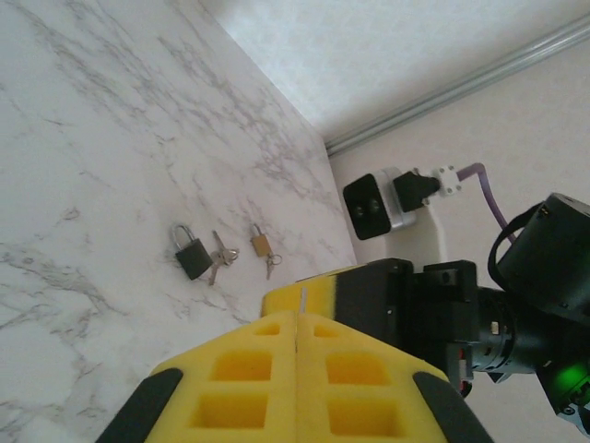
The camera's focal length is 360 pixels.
<question>check: width of the small black padlock seen at (194,257) < 1.5 inches?
(a) Yes
(b) No</question>
<answer>a</answer>
<question>Roughly how long would you say the small black padlock seen at (194,257) is?
(a) 2.0 inches
(b) 2.9 inches
(c) 6.3 inches
(d) 4.3 inches</question>
<answer>a</answer>
<question>How far back from the lens is the small black padlock seen at (194,257)?
(a) 58.2 inches
(b) 27.0 inches
(c) 12.6 inches</question>
<answer>c</answer>
